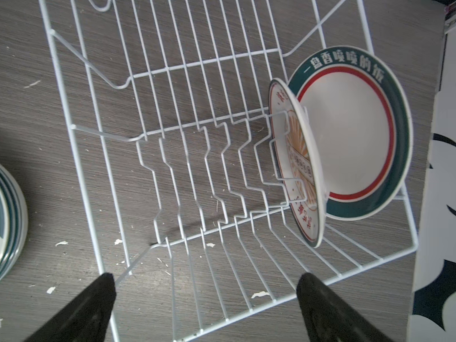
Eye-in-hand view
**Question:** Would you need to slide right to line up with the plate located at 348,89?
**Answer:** Yep

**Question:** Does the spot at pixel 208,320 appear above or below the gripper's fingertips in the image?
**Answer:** In the image, the spot at pixel 208,320 is below the gripper's fingertips.

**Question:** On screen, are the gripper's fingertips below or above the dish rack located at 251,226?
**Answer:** The gripper's fingertips appear below the dish rack located at 251,226 in the picture.

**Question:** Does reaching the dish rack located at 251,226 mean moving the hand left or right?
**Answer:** right

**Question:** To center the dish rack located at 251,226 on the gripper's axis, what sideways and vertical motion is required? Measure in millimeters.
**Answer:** The gripper should go 64 millimeters right and 118 millimeters down.

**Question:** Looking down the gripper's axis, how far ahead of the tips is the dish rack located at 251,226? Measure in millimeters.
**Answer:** That'd be 174 millimeters.

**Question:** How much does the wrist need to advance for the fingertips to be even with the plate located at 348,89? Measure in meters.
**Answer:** About 0.145 meters.

